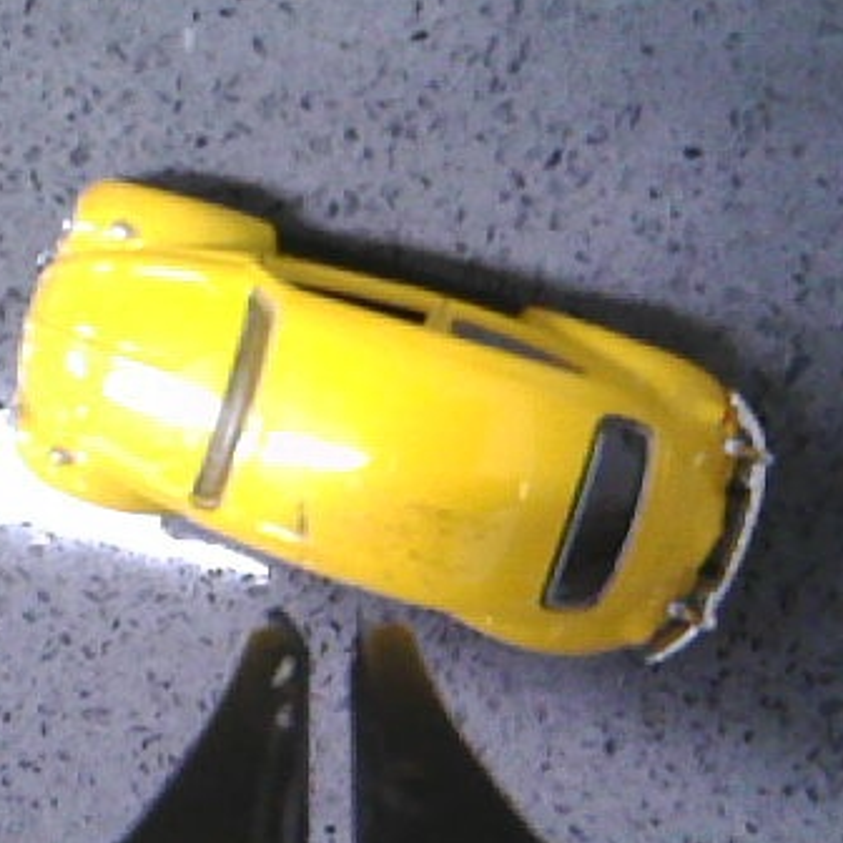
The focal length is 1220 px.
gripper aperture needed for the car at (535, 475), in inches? 1.6 inches
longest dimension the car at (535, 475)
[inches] I'd say 4.2 inches.
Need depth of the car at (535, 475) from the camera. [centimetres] Its depth is about 15.4 centimetres.
